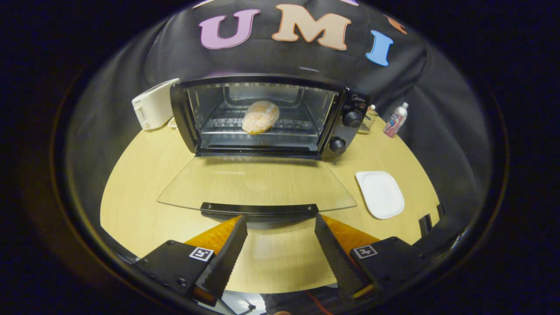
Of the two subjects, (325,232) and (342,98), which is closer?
(325,232)

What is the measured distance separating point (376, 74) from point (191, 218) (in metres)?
0.965

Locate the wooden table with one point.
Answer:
(139, 193)

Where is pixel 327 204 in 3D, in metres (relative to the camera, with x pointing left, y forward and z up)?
(-0.083, 0.248, -0.088)

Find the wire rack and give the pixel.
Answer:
[218,124]

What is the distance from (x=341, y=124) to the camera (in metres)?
0.237

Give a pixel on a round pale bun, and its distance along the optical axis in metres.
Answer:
(261,117), 0.219 metres

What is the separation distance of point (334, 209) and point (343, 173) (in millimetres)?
103

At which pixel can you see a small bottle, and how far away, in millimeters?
(395, 120), 408 millimeters

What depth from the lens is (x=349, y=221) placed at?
22.7cm

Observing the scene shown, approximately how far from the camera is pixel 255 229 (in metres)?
0.198

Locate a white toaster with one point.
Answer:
[154, 104]

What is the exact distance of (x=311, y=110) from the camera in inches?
12.66

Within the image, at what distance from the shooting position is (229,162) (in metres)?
0.284

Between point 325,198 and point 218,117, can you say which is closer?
point 325,198

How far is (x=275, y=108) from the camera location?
0.241 meters

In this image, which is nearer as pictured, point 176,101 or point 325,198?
point 176,101

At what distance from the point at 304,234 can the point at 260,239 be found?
0.070 meters

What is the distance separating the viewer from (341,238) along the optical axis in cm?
9.0

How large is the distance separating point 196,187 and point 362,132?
0.529 metres

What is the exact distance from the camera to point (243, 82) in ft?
0.527

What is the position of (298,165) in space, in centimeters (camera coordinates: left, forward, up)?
(-3.2, 30.5, -0.6)

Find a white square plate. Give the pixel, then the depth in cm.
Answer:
(380, 194), 26.7 cm
